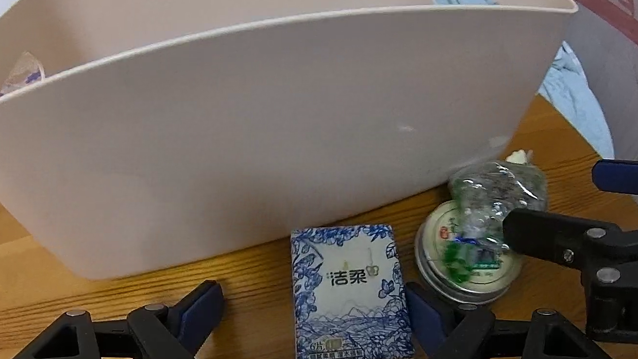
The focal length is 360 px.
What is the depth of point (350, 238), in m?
0.148
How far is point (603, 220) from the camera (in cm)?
19.3
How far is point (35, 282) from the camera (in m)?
0.159
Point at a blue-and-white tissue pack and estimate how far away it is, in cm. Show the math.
Position in the image: (352, 299)
Endpoints: (293, 304), (405, 297)
Size in pixels = √((405 − 293)² + (304 − 297)²) = 112 px
Real size ≈ 4.2 cm
Distance from the camera = focal length × real size ÷ size in pixels = 360 × 4.2 ÷ 112 = 13.5 cm
